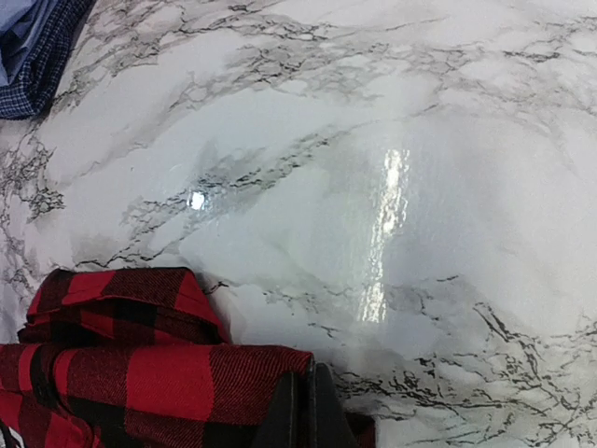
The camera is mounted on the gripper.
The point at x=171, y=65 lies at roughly 170 mm from the camera.
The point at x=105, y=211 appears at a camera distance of 175 mm.
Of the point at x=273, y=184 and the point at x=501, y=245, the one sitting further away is the point at x=273, y=184.
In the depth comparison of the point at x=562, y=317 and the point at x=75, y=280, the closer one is the point at x=562, y=317.
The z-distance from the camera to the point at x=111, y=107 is 185 mm.
